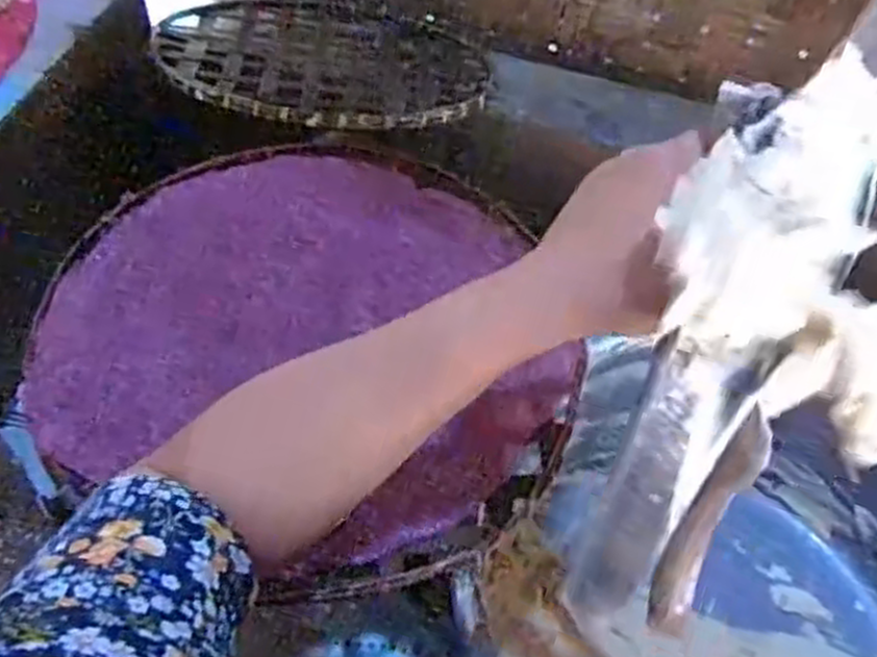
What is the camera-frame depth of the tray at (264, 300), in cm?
60.4
